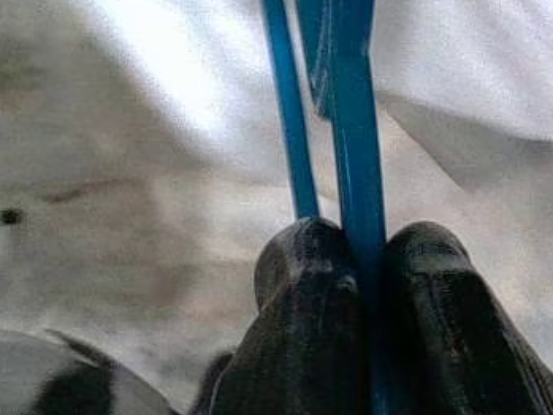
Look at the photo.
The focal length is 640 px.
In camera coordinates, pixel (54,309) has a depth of 0.904m.
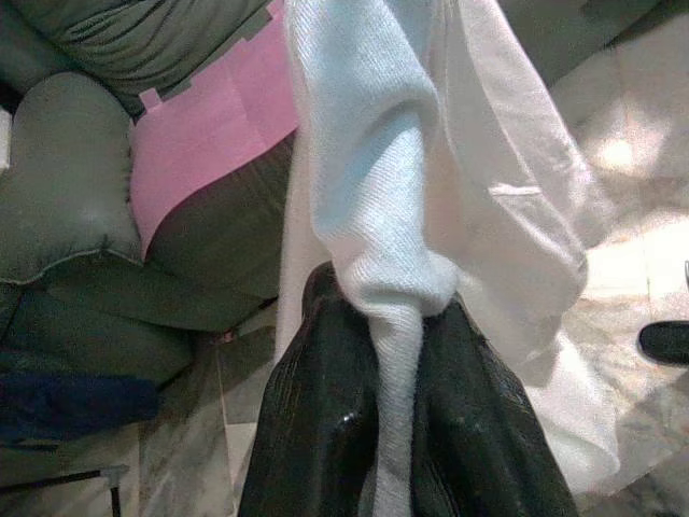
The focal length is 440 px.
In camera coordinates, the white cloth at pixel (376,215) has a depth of 0.065m.
